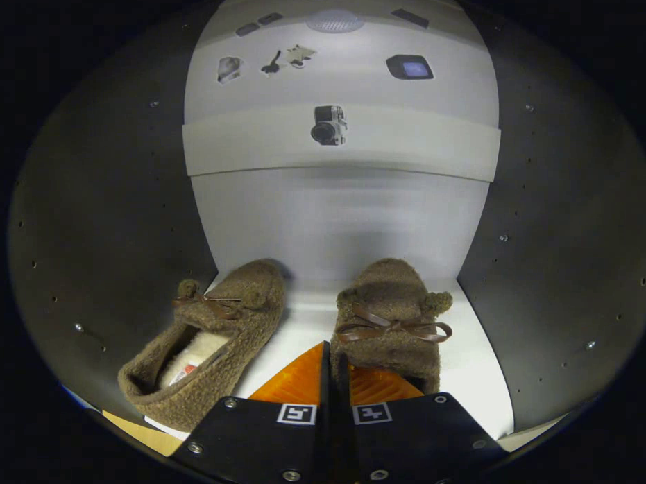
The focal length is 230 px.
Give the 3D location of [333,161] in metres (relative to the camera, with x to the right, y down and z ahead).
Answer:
(0.010, -0.093, 0.214)

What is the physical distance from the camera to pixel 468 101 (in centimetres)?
15.6

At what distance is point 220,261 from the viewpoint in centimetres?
29.9

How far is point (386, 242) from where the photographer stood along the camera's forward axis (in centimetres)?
26.2

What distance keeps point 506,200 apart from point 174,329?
343mm

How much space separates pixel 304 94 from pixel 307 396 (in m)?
0.26

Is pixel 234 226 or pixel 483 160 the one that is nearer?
pixel 483 160

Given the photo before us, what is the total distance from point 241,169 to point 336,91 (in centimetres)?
13.5

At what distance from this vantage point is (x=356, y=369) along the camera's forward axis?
0.342 ft

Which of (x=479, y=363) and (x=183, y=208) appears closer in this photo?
(x=479, y=363)

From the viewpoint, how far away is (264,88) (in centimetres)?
17.3

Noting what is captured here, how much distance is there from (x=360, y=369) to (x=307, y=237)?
0.19 m

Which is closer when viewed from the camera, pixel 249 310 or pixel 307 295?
pixel 249 310

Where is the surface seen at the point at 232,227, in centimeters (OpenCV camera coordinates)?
(-11.2, -2.2, 26.4)

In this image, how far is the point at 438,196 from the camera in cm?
22.2

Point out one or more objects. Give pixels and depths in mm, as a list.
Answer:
- shoe cabinet [479,380]: 142 mm
- white back wall [340,213]: 245 mm

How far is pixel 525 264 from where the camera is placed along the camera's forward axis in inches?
5.81

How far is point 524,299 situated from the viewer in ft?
0.46
